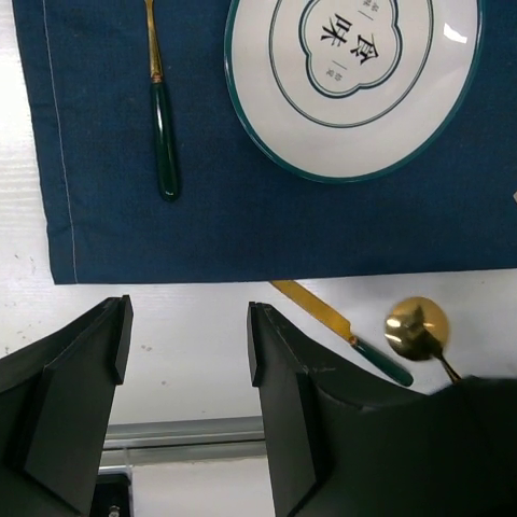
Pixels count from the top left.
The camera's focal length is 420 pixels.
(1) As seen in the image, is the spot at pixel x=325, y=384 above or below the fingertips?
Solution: The spot at pixel x=325, y=384 appears below the fingertips in the image.
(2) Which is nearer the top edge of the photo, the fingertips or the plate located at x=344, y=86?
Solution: The plate located at x=344, y=86 is nearer the top of the photo than the fingertips.
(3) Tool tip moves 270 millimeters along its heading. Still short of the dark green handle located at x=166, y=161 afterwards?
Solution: Nope
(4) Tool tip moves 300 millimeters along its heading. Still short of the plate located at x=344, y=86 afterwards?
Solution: Nope
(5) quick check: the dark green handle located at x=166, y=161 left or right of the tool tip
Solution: I'm going with left.
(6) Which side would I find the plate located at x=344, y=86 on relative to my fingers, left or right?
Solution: The plate located at x=344, y=86? right.
